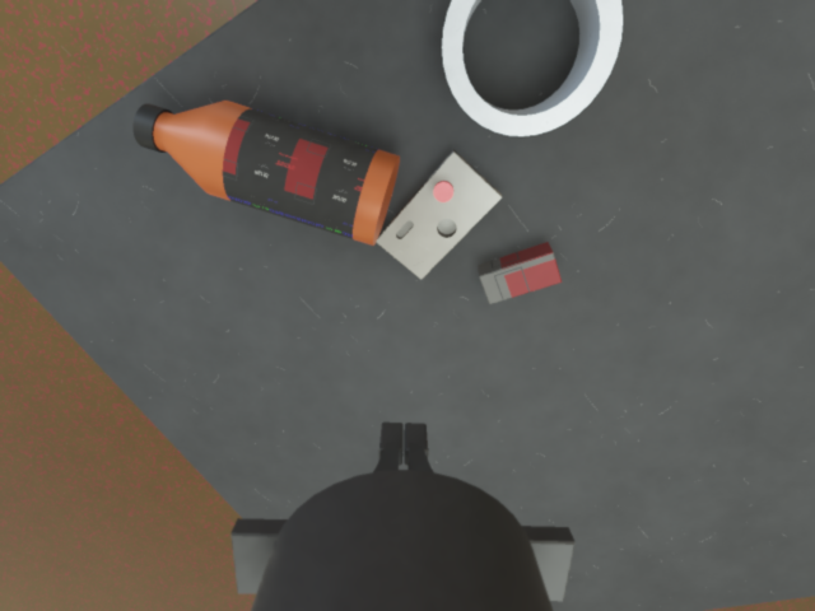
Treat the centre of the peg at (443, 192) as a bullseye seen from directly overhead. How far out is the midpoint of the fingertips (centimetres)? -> 5.5 cm
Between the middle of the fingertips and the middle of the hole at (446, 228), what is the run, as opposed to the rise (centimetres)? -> 2.7 cm
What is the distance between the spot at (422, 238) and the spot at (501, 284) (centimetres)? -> 7.2 cm
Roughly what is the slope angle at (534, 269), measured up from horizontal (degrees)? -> 0 deg
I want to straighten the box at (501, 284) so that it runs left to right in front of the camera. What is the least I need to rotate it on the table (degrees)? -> 23 deg
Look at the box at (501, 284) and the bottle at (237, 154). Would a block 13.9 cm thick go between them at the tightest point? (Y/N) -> N
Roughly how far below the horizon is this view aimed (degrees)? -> 61 deg
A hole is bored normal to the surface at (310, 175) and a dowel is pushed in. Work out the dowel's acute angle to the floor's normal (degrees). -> 20 deg
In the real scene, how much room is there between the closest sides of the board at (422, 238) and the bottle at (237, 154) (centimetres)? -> 0.5 cm
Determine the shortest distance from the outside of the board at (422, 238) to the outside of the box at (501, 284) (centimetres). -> 2.8 cm
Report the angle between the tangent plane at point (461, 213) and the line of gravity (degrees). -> 90 deg
